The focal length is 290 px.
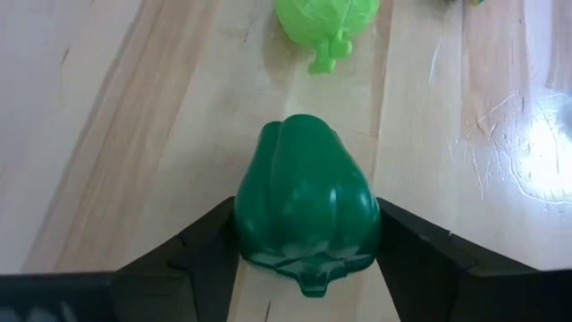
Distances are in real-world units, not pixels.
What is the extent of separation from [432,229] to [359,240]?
0.020m

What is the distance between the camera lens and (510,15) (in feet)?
0.589

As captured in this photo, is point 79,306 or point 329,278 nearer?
point 79,306

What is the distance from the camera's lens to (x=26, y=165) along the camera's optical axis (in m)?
0.107

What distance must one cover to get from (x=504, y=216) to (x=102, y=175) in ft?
0.585

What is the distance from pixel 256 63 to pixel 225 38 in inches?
0.77

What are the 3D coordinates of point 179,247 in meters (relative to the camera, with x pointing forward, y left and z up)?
(0.067, 0.024, -0.020)

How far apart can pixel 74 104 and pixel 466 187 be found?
177 millimetres

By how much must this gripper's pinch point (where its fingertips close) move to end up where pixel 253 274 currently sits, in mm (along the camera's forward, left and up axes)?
(1, 22, -25)

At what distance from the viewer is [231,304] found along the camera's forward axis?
0.106 meters

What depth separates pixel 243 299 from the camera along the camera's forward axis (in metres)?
0.107

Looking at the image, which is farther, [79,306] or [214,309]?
[214,309]

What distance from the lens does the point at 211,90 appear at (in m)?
0.129

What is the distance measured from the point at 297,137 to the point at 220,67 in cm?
6.7

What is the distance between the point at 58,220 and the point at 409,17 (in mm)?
194

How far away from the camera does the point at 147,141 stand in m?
0.118

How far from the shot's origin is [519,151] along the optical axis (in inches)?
5.90

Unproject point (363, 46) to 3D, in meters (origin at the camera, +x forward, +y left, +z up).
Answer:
(0.152, -0.041, 0.059)

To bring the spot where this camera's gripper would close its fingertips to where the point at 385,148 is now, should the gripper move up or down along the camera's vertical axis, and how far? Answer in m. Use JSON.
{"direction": "up", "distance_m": 0.023}

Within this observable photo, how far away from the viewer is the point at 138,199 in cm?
11.1

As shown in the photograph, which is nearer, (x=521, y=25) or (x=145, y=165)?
(x=145, y=165)

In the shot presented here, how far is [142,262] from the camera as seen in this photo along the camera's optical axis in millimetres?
61

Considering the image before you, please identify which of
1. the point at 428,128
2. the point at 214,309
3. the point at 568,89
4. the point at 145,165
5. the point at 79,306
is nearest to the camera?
the point at 79,306

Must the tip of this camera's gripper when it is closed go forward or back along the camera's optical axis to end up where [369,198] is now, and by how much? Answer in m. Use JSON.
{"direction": "back", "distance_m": 0.029}

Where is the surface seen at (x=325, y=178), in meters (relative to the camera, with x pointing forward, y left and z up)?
(0.080, -0.011, -0.005)

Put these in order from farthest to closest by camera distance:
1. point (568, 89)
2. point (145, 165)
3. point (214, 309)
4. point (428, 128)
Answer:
point (568, 89) > point (428, 128) > point (145, 165) > point (214, 309)

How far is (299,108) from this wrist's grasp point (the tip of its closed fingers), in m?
0.049
